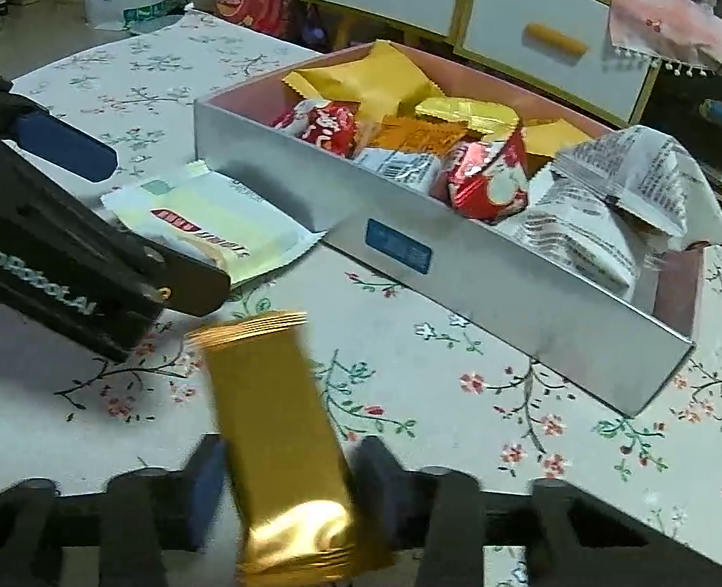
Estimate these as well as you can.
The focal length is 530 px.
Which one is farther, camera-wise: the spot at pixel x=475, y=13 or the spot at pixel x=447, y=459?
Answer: The spot at pixel x=475, y=13.
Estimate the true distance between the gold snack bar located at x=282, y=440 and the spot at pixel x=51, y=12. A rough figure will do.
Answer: 215 cm.
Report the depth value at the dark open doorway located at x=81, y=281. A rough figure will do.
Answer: Not in frame.
